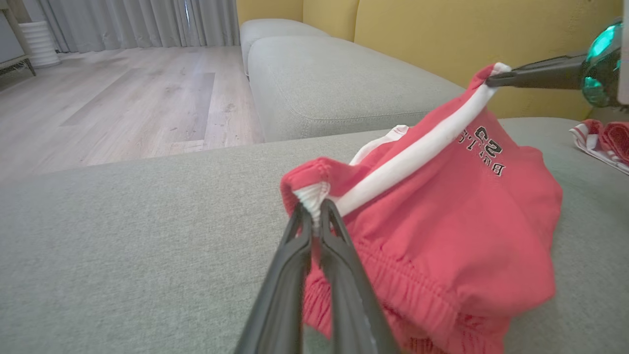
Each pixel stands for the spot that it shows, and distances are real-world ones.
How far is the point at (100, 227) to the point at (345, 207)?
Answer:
Approximately 20.5 cm.
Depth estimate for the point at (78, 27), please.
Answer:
Approximately 248.2 cm.
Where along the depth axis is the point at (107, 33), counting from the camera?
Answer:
Approximately 260.6 cm.
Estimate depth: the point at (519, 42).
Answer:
Approximately 57.7 cm.
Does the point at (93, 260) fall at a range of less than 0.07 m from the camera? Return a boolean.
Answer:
False
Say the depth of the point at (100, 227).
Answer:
Approximately 19.1 cm.
